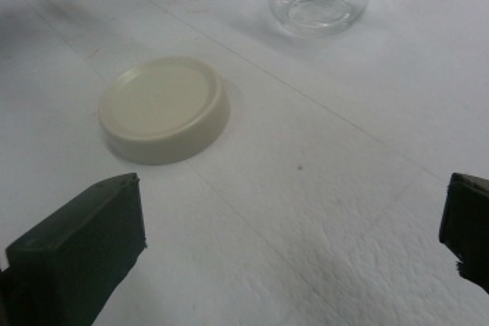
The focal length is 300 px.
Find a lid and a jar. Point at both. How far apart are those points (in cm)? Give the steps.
Lid: at (163, 107), depth ≈ 18.8 cm
Jar: at (317, 14), depth ≈ 27.0 cm
Gap across the image ≈ 14.9 cm
Depth gap = 27.0 - 18.8 = 8.2 cm
Total distance = √(gap across the image² + depth gap²) = √(14.9² + 8.2²) = 17.0 cm
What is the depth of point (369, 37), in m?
0.243
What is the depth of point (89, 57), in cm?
26.0
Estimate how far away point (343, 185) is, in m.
0.168
